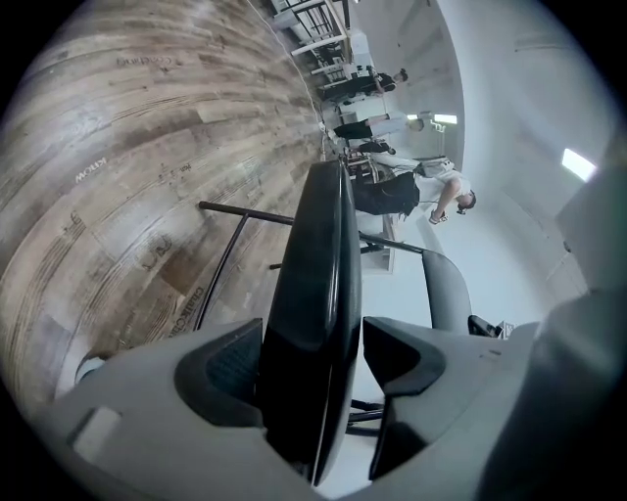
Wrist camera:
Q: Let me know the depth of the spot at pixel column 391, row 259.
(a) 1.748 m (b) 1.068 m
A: a
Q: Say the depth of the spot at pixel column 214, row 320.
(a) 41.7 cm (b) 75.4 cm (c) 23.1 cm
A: a
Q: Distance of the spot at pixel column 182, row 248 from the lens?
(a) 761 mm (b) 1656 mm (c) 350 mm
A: c
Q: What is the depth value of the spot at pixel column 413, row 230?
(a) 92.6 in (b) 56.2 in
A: a
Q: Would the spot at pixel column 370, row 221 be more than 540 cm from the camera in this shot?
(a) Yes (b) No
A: b
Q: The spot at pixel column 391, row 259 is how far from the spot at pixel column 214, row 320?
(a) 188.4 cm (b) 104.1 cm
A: a
